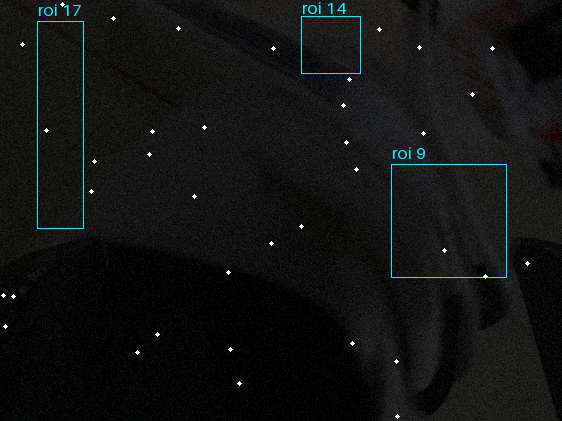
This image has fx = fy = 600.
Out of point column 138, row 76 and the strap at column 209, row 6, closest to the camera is the strap at column 209, row 6.
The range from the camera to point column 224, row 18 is 12.9 centimetres.
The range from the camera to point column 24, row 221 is 12.5 centimetres.
